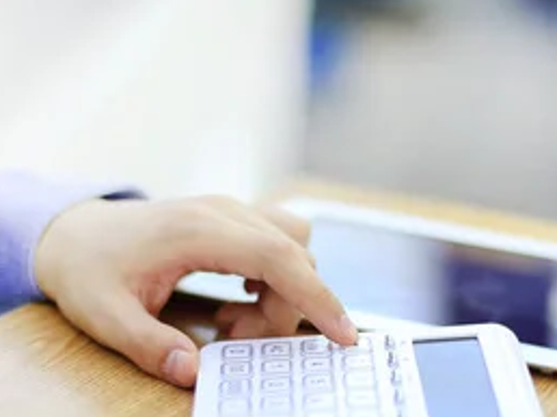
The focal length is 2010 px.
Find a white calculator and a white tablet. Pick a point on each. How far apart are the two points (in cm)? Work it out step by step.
White calculator: at (370, 415), depth: about 88.5 cm
White tablet: at (491, 286), depth: about 104.7 cm
Difference across the image: about 8.8 cm
Depth difference = 104.7 - 88.5 = 16.2 cm
Total distance = sqrt(difference across the image^2 + depth difference^2) = sqrt(8.8^2 + 16.2^2) = 18.4 cm
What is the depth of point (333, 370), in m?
0.922
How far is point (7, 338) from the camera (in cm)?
97.9
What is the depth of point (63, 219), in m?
1.026
